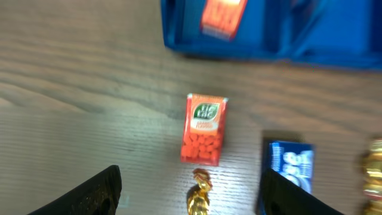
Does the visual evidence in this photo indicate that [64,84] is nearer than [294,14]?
No

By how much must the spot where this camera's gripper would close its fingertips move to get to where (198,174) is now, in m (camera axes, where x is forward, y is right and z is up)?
(0.090, 0.011, -0.028)

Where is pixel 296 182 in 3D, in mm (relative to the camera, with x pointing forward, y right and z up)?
(157, 90, -61)

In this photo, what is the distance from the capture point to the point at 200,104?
0.174 m

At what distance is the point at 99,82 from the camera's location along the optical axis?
194 mm

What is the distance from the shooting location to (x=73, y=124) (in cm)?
19.3

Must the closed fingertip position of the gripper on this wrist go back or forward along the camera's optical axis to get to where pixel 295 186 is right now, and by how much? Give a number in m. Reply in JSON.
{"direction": "back", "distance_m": 0.023}

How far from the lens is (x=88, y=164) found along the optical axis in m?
0.191

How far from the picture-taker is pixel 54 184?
19.1 centimetres

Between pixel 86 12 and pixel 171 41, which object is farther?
pixel 86 12

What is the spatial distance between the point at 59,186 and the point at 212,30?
0.208m

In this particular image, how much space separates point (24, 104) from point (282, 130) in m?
0.259

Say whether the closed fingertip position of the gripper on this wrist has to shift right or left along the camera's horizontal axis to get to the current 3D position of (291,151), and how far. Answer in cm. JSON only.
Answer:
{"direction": "right", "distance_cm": 8.9}

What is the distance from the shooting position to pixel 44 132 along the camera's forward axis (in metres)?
0.193

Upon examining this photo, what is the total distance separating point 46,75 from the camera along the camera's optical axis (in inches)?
7.68

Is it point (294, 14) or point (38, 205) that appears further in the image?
point (38, 205)

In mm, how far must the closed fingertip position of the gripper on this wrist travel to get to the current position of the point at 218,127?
84

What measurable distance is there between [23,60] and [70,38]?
0.174ft

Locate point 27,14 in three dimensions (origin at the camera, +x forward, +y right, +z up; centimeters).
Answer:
(19.8, -16.4, 9.6)

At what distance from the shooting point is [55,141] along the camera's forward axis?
192mm

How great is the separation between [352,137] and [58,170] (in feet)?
0.953

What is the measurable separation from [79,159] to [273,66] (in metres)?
0.214

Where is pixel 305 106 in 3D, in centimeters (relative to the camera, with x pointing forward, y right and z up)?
(18.8, 11.6, 0.1)

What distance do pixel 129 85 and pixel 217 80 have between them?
8.7 centimetres

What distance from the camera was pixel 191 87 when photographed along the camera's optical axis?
19.1 cm
